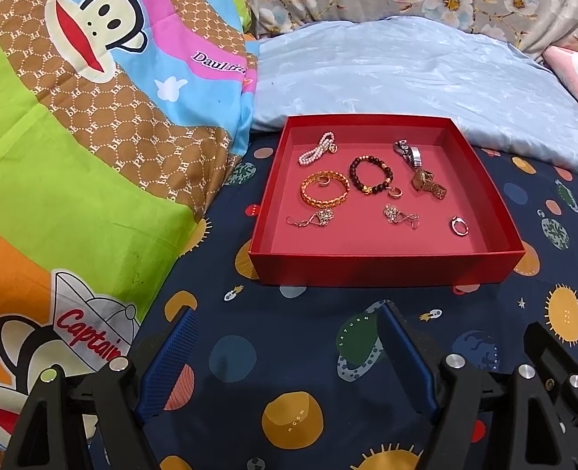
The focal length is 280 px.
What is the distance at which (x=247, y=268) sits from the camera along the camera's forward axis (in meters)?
0.270

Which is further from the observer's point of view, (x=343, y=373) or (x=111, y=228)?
(x=111, y=228)

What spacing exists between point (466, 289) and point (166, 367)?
247 millimetres

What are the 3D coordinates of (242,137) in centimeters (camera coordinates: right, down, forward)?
(-7.2, -15.0, 40.2)

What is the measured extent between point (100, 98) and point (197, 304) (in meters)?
0.292

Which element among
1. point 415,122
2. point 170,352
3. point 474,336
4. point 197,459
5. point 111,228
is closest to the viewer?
point 170,352

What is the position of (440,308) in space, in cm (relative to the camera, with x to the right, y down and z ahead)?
(13.3, 6.5, 20.9)

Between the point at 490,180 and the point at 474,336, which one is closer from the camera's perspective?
the point at 474,336

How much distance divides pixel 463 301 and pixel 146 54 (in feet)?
1.817

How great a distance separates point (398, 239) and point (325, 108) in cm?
23.8

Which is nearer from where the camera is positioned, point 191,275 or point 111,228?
point 111,228

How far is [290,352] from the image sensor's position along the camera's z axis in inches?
8.24

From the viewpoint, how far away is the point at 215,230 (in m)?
0.313

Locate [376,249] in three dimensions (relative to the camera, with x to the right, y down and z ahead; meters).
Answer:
(0.086, 0.015, 0.262)

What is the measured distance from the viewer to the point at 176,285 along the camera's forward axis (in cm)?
26.7

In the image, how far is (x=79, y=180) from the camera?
218mm

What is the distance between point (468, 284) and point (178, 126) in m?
0.424

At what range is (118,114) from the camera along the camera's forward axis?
0.279 meters

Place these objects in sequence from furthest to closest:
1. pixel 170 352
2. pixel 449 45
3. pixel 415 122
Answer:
pixel 449 45 → pixel 415 122 → pixel 170 352

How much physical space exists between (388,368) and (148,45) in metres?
0.557

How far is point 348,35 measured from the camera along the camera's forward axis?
73.4cm

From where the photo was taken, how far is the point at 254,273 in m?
0.265

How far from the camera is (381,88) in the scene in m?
0.426
